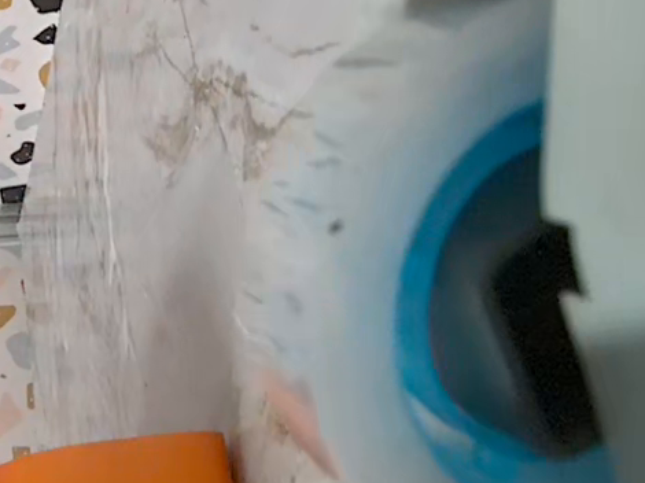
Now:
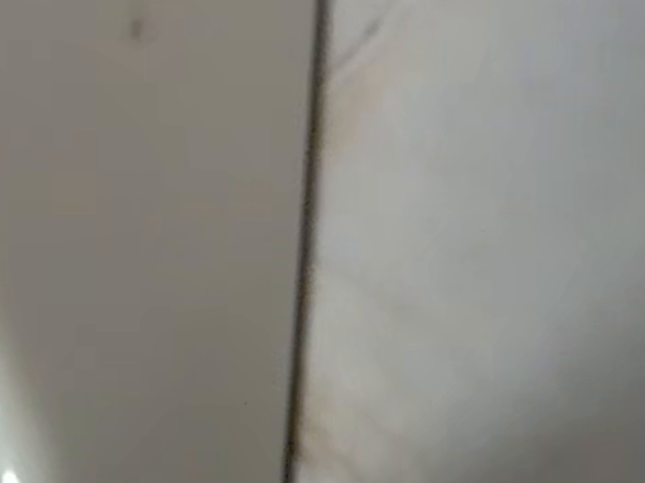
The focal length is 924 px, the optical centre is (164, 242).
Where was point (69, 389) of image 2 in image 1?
out of view
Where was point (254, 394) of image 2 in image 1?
out of view
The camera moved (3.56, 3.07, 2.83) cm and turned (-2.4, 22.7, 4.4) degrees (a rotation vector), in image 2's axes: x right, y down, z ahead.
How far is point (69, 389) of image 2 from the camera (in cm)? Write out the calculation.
In image 1: out of view, so can't triangulate
Depth ≈ 6.4 cm
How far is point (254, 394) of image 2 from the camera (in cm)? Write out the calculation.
In image 1: out of view, so can't triangulate
Depth ≈ 7.3 cm
